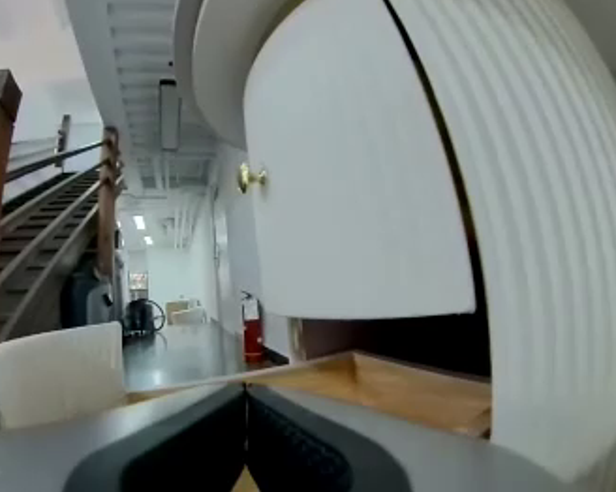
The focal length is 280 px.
From where the picture was taken, the point at (485, 85) is about 5 inches away.
Seen from the camera, the point at (397, 233) lies at a depth of 6 inches.
The image puts the point at (94, 76) at a depth of 76 inches.
